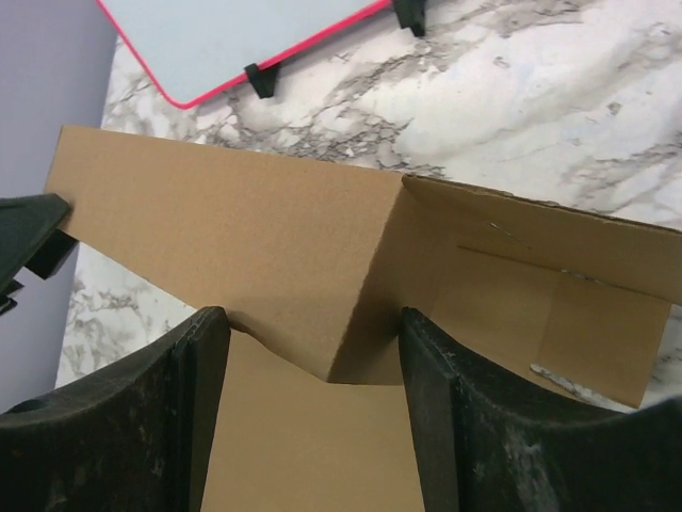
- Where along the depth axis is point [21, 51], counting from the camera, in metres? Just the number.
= 0.616
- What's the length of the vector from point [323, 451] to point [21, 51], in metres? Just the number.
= 0.659
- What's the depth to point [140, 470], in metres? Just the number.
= 0.078
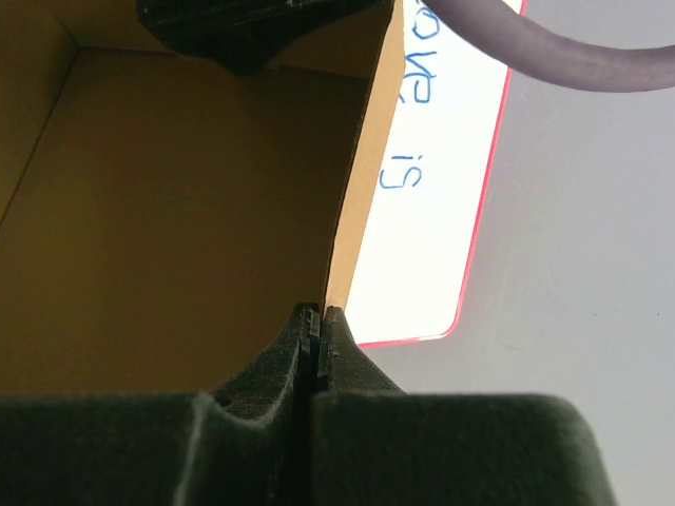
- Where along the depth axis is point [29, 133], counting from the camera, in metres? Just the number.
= 0.225
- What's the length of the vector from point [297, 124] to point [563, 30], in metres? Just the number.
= 0.462
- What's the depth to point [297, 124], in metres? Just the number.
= 0.214
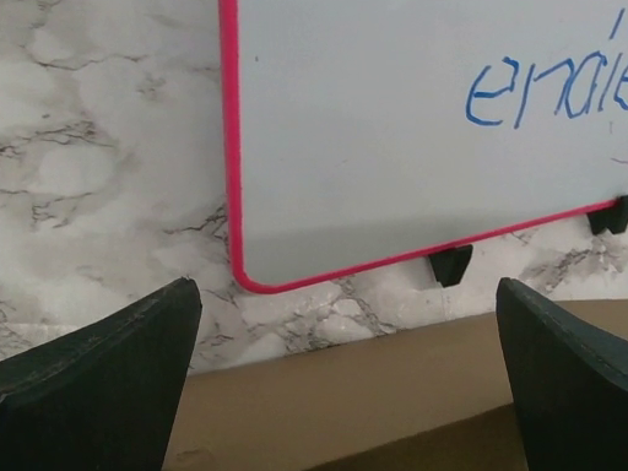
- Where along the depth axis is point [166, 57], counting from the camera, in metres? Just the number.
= 0.307
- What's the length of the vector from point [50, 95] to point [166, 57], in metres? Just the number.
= 0.063
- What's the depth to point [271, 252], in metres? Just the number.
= 0.262
